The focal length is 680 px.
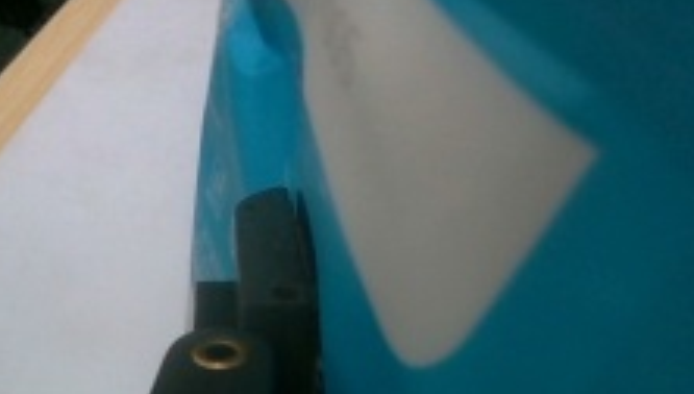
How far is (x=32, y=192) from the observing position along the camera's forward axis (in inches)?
19.26

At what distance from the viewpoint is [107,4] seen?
0.656 metres

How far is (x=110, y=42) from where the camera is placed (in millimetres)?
603

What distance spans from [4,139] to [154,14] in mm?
192

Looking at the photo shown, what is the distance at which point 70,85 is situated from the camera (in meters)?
0.564

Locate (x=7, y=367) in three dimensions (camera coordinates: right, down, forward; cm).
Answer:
(-21.7, 11.0, 40.5)

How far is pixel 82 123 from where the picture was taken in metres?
0.539

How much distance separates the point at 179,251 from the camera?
47.7 cm

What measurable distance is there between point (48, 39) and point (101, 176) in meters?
0.201

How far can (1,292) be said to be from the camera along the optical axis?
0.436 metres

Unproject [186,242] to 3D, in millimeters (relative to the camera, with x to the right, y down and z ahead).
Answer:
(-118, 33, 483)

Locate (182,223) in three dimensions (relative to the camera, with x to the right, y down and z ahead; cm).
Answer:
(-12.2, 2.0, 49.2)

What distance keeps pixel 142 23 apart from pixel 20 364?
0.349 meters

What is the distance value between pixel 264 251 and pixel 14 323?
15.76 inches

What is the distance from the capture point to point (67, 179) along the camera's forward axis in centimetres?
50.1

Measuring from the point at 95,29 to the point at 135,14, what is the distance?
4.3cm

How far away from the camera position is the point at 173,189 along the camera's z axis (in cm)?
51.0

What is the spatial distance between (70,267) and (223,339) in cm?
42.4
